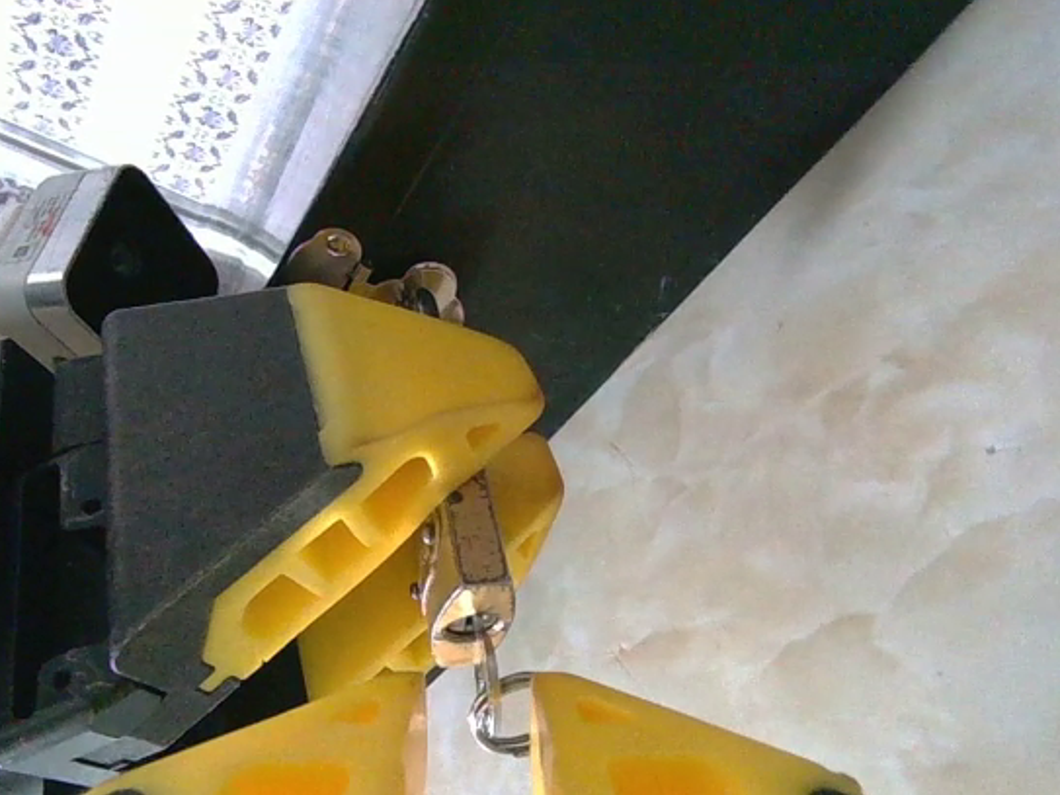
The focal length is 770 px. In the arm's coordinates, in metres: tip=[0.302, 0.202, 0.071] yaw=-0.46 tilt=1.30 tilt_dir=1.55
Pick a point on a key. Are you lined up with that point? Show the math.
Key: pixel (471, 559)
Where the gripper would land if lowered vertically: (809, 761)
Offset right in the picture ≈ -0.005 m
Offset up in the picture ≈ 0.022 m
Picture right, in the arm's axes = (cos(yaw), sin(yaw)) = (cos(-0.46), sin(-0.46)) = (0.896, -0.444)
Picture up, in the arm's axes = (-sin(yaw), cos(yaw)) = (0.444, 0.896)
Move = offset right × picture right + offset up × picture up = -0.005 × (0.896, -0.444) + 0.022 × (0.444, 0.896) = (0.005, 0.022) m
New position = tip + move = (0.302, 0.202) + (0.005, 0.022) = (0.307, 0.224) m
Distance to move = √(0.005² + 0.022²) = 0.023 m
Lined up (within 0.02 m)? 0.023 ≥ 0.02, so no
